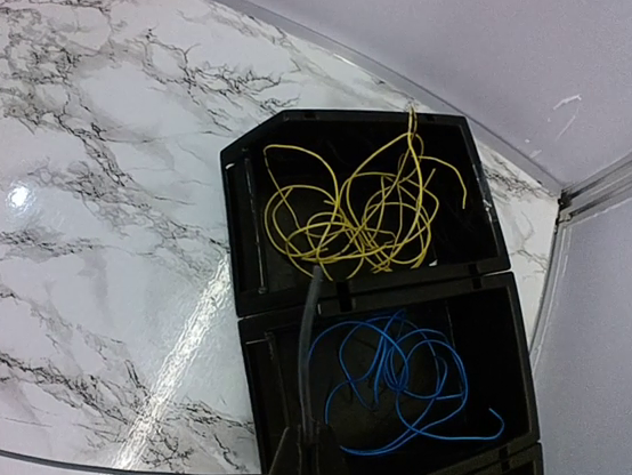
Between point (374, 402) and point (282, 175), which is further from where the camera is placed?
point (282, 175)

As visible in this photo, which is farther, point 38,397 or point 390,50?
point 390,50

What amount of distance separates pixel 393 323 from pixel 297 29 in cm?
30.2

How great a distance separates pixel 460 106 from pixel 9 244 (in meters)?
0.45

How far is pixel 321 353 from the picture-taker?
0.896 ft

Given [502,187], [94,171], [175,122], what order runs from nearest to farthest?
[94,171] < [175,122] < [502,187]

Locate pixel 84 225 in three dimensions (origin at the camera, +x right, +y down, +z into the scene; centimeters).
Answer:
(-17.6, -1.0, 26.5)

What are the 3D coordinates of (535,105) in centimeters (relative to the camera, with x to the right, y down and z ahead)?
(22.4, -13.4, 34.4)

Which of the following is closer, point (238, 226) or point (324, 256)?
point (238, 226)

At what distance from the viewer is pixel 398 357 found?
285 mm

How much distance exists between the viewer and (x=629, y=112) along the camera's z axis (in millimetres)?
285

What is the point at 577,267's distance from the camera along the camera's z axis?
0.38 metres

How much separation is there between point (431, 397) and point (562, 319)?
21.4 cm

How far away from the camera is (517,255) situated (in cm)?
34.6

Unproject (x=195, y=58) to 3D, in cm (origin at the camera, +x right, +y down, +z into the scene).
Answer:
(-11.2, -16.8, 33.1)

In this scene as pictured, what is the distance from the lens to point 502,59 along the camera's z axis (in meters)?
0.32

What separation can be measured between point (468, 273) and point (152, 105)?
0.926 ft

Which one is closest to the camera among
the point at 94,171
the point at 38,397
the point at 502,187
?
the point at 38,397

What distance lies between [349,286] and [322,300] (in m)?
0.02

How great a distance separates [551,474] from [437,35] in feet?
1.38

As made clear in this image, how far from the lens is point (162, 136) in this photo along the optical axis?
30.0 cm

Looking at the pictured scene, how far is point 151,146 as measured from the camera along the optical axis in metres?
0.30

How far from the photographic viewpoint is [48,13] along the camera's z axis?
0.31m
